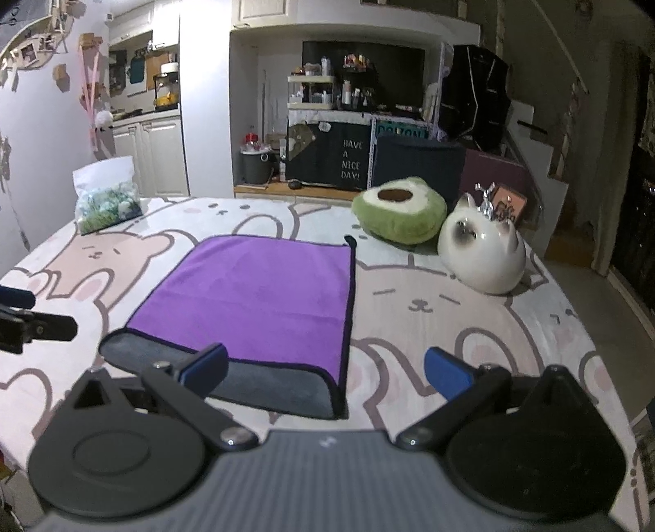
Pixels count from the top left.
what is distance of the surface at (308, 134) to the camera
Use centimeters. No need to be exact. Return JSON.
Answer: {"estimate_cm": 201}
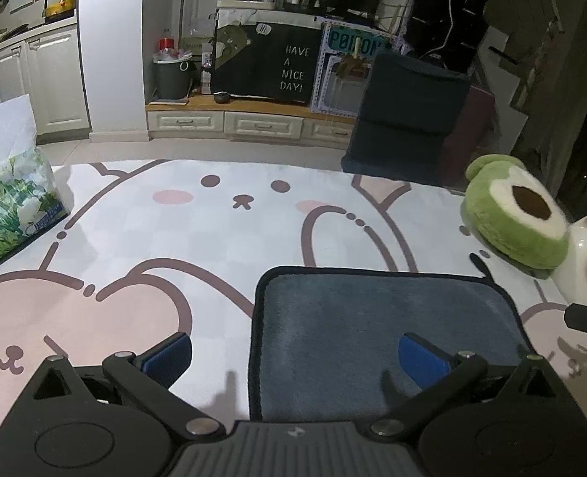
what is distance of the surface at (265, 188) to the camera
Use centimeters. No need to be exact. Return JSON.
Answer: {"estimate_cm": 38}
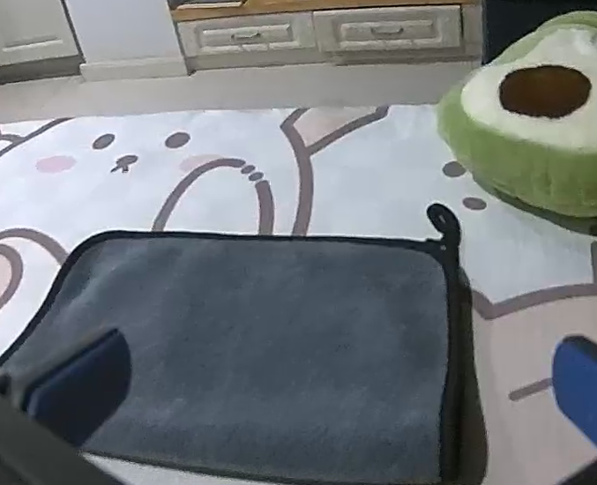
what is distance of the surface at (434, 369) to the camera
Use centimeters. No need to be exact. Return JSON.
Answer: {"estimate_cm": 36}
